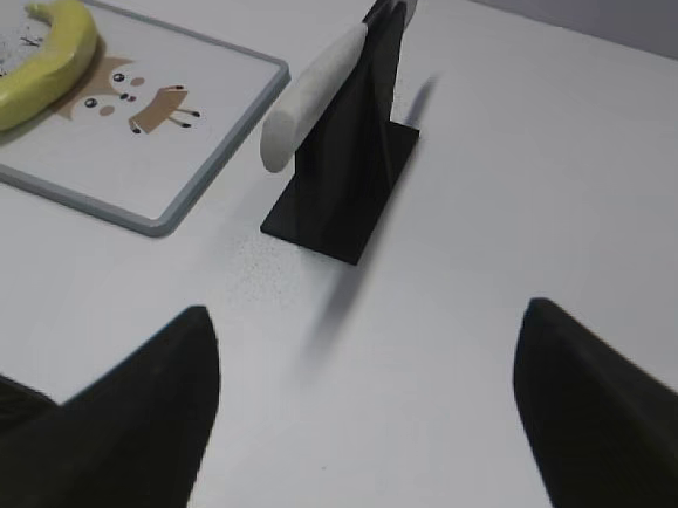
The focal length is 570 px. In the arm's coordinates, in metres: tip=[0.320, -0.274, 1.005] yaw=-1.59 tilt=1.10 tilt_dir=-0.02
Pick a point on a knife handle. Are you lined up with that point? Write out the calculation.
Knife handle: pixel (310, 100)
Going straight down, the gripper lands: below the picture
Offset right in the picture ≈ -0.027 m
Offset up in the picture ≈ 0.186 m
Picture right, in the arm's axes = (cos(yaw), sin(yaw)) = (cos(-1.59), sin(-1.59)) = (-0.019, -1.000)
Picture up, in the arm's axes = (-sin(yaw), cos(yaw)) = (1.000, -0.019)
Move = offset right * picture right + offset up * picture up = -0.027 * (-0.019, -1.000) + 0.186 * (1.000, -0.019) = (0.187, 0.023) m
Target = tip + move = (0.320, -0.274) + (0.187, 0.023) = (0.507, -0.251) m
Distance to move = sqrt(0.187^2 + 0.023^2) = 0.188 m
Lined up (within 0.02 m)? 0.188 >= 0.02, so no
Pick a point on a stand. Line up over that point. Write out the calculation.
Stand: pixel (344, 170)
Going straight down, the gripper lands: below the picture
Offset right in the picture ≈ -0.011 m
Offset up in the picture ≈ 0.227 m
Picture right, in the arm's axes = (cos(yaw), sin(yaw)) = (cos(-1.59), sin(-1.59)) = (-0.019, -1.000)
Picture up, in the arm's axes = (-sin(yaw), cos(yaw)) = (1.000, -0.019)
Move = offset right * picture right + offset up * picture up = -0.011 * (-0.019, -1.000) + 0.227 * (1.000, -0.019) = (0.227, 0.007) m
Target = tip + move = (0.320, -0.274) + (0.227, 0.007) = (0.547, -0.267) m
Distance to move = sqrt(0.227^2 + 0.007^2) = 0.227 m
Lined up before moving (within 0.02 m)? 0.227 >= 0.02, so no
